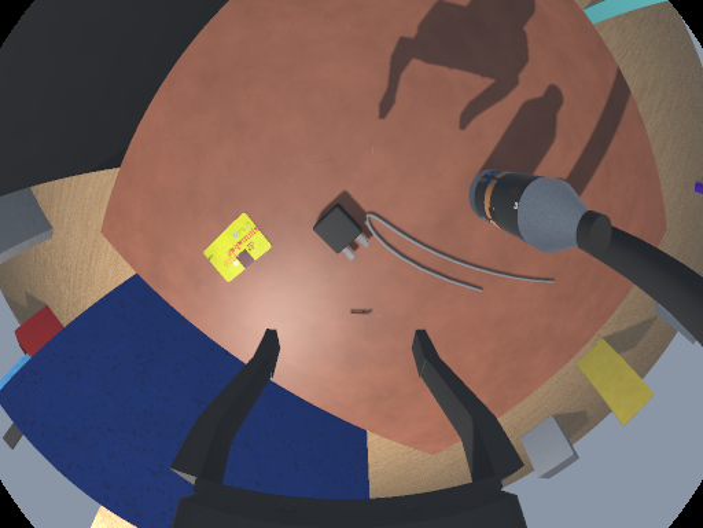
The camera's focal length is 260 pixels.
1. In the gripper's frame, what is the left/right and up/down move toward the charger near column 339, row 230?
0.6 centimetres left, then 0.9 centimetres up
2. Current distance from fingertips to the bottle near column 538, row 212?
16.6 centimetres
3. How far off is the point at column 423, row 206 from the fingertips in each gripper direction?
8.9 centimetres right, then 3.0 centimetres up, then 17.4 centimetres forward
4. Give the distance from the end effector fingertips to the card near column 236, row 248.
22.2 centimetres
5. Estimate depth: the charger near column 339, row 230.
26.9 centimetres
